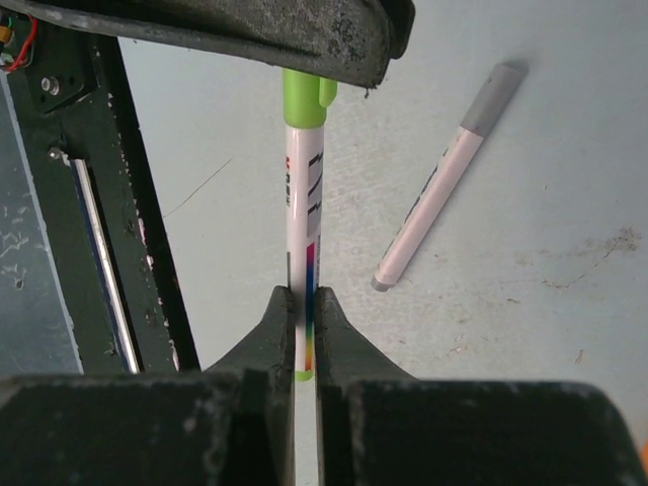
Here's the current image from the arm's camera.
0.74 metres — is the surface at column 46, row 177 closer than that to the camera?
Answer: Yes.
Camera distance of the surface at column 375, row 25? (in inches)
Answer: ~3.3 inches.
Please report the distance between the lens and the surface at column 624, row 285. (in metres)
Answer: ~0.191 metres.
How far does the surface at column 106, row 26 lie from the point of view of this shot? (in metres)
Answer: ~0.087 metres.
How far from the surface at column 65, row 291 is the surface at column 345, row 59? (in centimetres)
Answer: ~37.8 centimetres.
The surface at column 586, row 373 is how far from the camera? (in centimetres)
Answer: ~20.4 centimetres.
